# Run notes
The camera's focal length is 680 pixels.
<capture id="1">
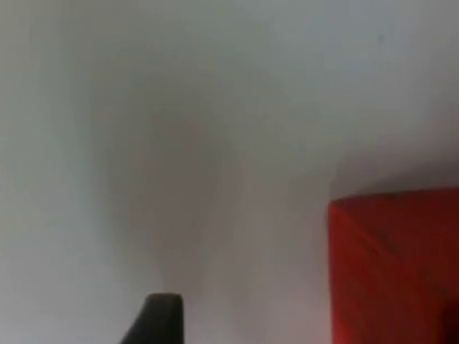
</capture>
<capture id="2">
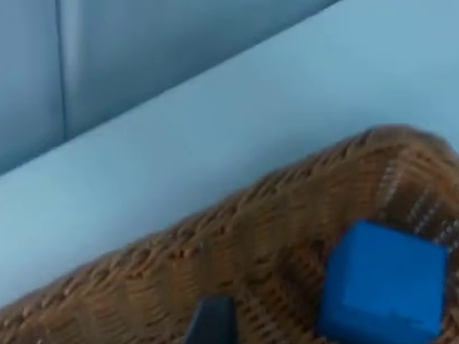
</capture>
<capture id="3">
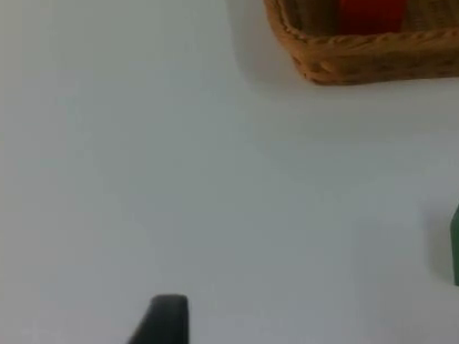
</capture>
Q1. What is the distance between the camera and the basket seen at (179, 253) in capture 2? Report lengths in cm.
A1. 34.3 centimetres

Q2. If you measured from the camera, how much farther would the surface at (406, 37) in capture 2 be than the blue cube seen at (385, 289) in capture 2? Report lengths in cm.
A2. 18.6 centimetres

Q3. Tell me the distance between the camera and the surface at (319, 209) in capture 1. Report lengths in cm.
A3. 14.1 centimetres

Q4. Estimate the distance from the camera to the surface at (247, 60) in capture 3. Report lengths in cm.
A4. 58.1 centimetres

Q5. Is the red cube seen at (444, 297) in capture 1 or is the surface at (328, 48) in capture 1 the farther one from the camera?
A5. the surface at (328, 48) in capture 1

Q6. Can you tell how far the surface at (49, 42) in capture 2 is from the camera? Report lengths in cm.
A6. 39.4 centimetres

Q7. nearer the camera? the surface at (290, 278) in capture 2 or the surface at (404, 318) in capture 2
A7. the surface at (404, 318) in capture 2

